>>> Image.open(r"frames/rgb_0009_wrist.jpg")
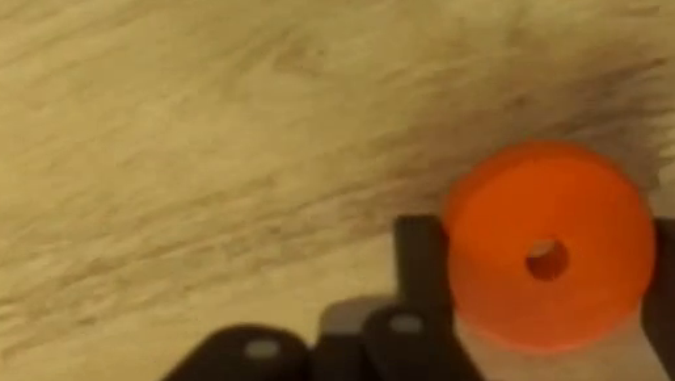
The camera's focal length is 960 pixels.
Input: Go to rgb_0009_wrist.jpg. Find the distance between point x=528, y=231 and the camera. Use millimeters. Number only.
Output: 159
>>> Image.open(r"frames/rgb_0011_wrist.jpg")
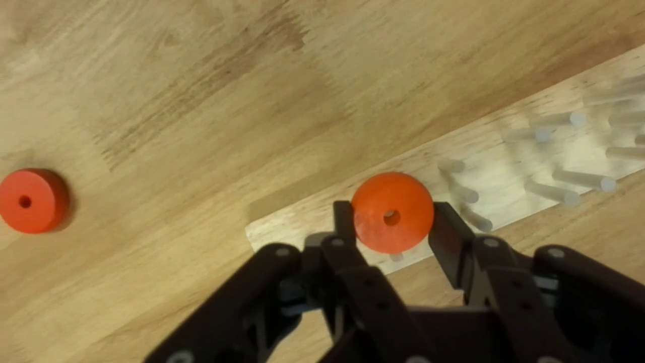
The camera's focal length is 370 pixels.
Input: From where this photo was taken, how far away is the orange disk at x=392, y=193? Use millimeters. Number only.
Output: 158
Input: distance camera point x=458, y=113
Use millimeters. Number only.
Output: 192
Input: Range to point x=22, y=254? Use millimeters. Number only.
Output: 220
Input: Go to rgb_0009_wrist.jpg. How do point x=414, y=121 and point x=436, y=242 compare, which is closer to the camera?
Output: point x=436, y=242
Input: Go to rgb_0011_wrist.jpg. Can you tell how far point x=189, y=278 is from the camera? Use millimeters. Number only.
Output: 213
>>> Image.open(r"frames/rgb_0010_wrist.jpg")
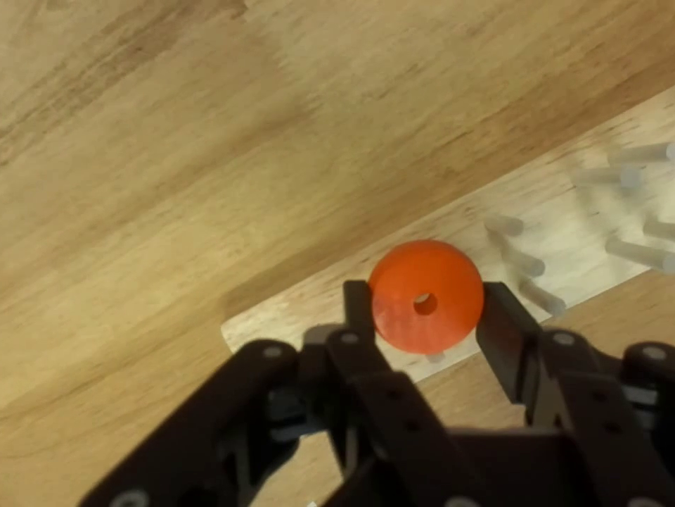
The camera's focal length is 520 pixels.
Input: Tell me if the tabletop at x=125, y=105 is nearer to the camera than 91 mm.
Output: No.
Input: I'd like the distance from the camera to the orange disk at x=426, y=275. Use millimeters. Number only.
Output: 158
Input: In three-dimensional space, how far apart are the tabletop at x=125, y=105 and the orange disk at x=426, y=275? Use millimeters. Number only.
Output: 131
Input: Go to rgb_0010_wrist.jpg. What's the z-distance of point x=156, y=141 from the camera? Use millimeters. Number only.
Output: 198
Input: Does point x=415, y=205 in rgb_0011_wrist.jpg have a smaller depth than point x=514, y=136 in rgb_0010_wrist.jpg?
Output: Yes.
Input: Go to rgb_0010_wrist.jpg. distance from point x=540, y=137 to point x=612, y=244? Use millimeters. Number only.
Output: 46
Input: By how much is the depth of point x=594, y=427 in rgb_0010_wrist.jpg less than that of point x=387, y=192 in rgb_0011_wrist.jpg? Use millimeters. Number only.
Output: 68
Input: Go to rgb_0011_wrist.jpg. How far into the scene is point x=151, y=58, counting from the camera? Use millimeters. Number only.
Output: 202
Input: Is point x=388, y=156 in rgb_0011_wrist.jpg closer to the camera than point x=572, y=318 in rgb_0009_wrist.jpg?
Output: No.
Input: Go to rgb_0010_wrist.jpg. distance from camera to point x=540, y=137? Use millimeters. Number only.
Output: 192
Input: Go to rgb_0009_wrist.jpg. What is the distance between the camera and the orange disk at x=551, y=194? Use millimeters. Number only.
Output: 157
